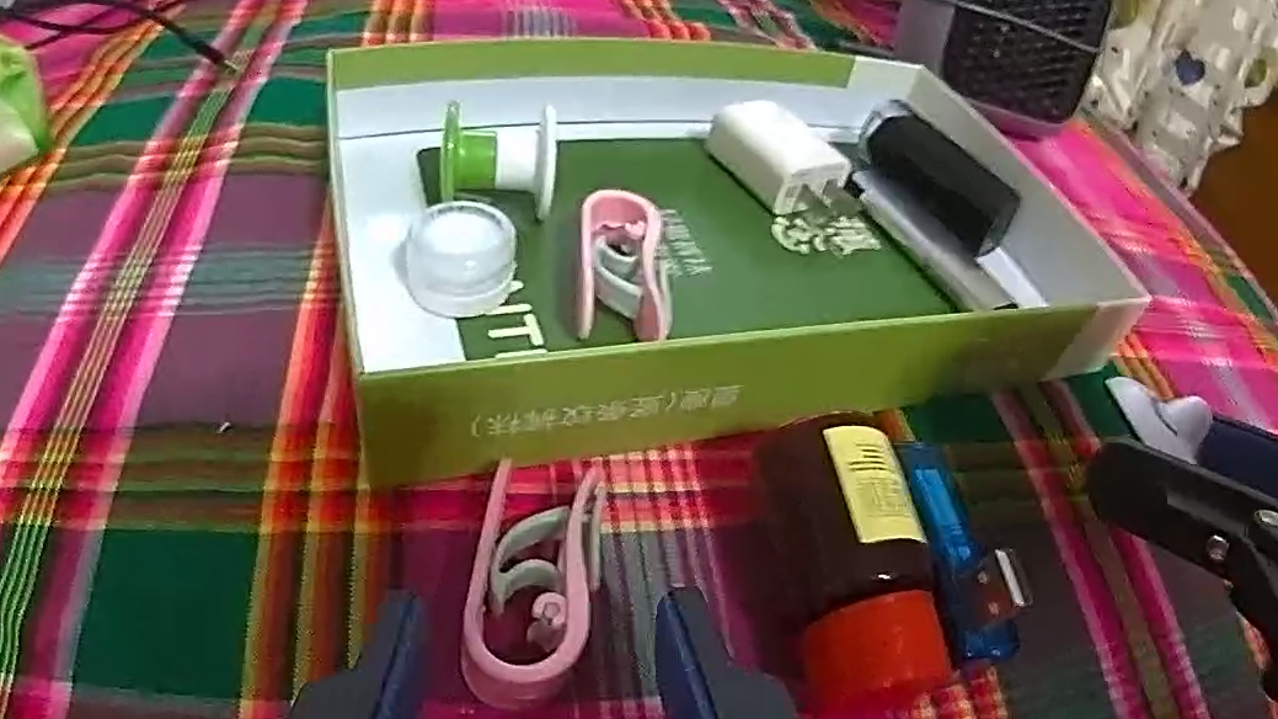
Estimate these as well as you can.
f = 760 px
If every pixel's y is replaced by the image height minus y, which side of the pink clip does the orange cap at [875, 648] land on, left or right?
right
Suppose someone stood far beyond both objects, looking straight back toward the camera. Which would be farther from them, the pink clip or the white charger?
the pink clip
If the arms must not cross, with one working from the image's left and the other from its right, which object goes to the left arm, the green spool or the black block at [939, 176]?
the green spool
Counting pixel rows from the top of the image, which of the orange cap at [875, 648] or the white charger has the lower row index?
the white charger
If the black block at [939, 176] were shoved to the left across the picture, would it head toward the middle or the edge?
the middle
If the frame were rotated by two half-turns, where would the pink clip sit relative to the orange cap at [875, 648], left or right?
left
